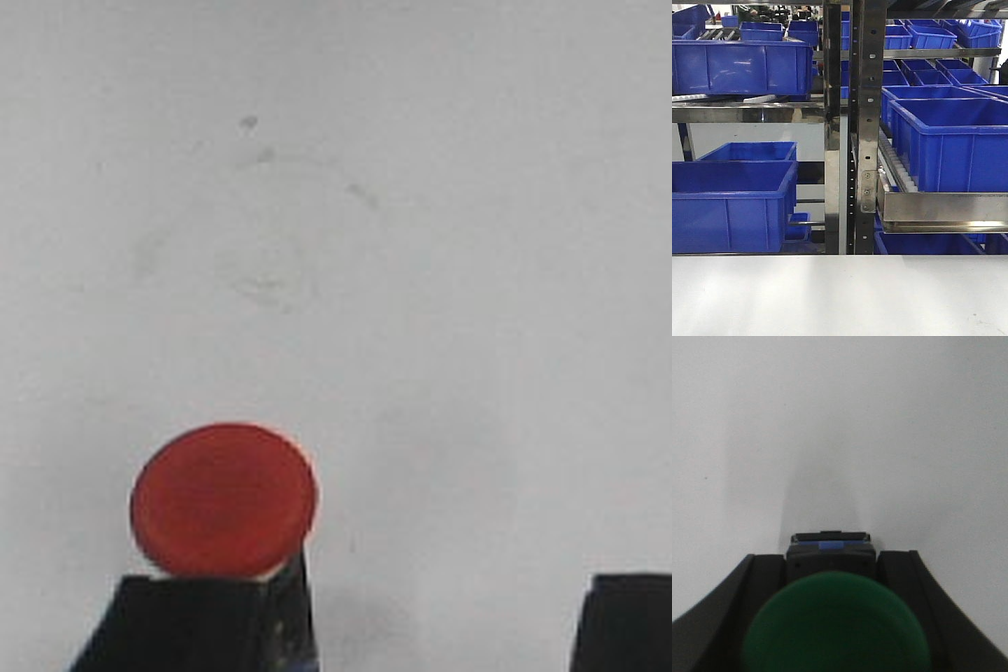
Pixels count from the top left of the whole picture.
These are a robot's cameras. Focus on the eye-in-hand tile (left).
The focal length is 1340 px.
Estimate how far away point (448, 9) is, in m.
0.504
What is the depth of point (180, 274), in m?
0.415
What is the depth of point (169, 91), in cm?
47.0
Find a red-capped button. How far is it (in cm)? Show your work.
Position in the image: (226, 496)
Edge pixels: (130, 501), (318, 501)
Apparent size = 318 - 130 = 188 px
True size ≈ 3.8 cm
Distance from the camera = focal length * true size / apparent size = 1340 * 3.8 / 188 = 27.1 cm
